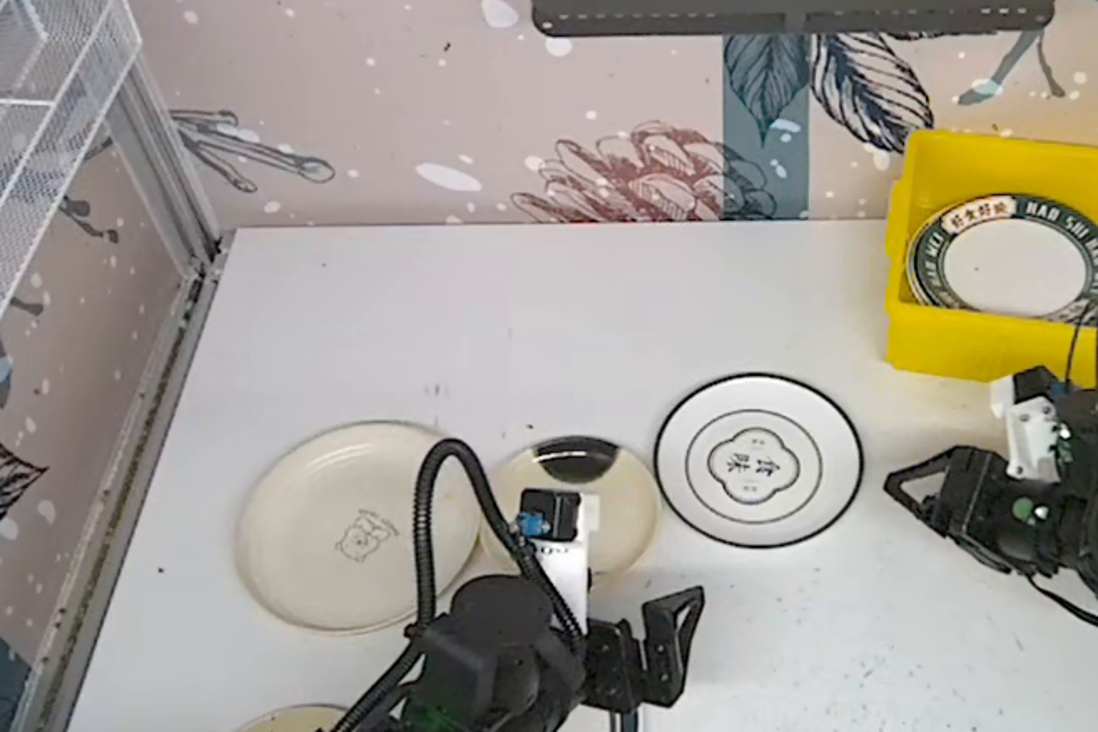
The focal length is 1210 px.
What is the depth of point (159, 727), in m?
0.905
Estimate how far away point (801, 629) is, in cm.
96.5
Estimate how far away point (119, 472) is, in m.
1.126
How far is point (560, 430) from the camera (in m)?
1.089
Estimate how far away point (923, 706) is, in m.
0.922
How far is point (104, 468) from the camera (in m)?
1.124
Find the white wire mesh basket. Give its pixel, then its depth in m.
(40, 57), 0.947 m
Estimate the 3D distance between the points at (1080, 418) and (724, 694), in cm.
35.0
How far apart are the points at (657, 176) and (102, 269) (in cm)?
54.0
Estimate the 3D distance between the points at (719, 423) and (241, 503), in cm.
41.3
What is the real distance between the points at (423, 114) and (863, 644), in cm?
65.4
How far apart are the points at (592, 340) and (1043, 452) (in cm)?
46.4
